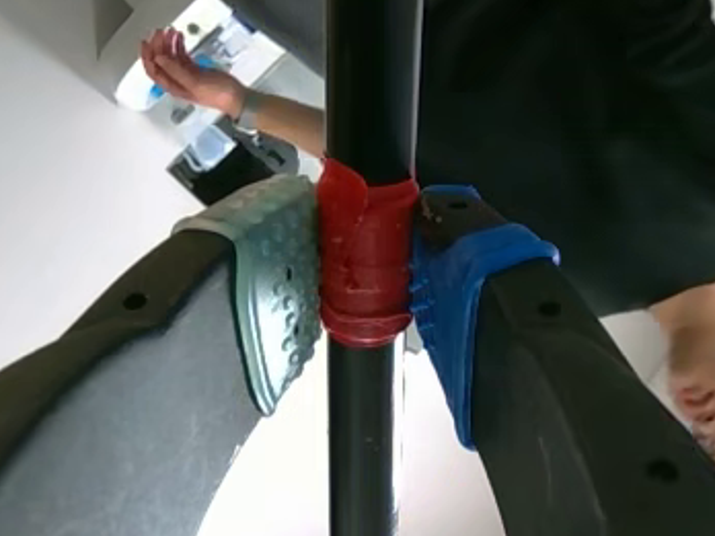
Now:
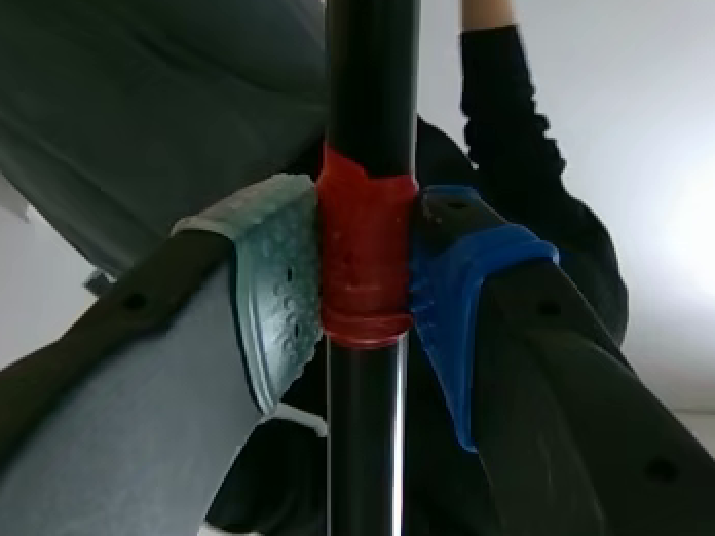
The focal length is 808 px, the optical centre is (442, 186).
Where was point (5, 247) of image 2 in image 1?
[94, 127]
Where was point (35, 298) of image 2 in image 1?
[122, 178]
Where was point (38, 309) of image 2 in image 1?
[123, 188]
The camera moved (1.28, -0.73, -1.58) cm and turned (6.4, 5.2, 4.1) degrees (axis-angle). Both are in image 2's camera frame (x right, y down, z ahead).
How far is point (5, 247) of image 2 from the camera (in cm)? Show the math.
Same point in image 1: (94, 127)
Lens distortion: small
Without the rotation = (94, 127) rotated by (-6.4, -5.2, -4.1) degrees = (3, 246)
Disparity in x = 3 - 5 = -2 px, too small to triangulate
Estimated depth ~ 220.3 cm
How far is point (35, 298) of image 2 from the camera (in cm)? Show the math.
Same point in image 1: (122, 178)
Lens distortion: small
Without the rotation = (122, 178) rotated by (-6.4, -5.2, -4.1) degrees = (35, 297)
Disparity in y = 297 - 298 = -1 px, too small to triangulate
Estimated depth ~ 225.6 cm
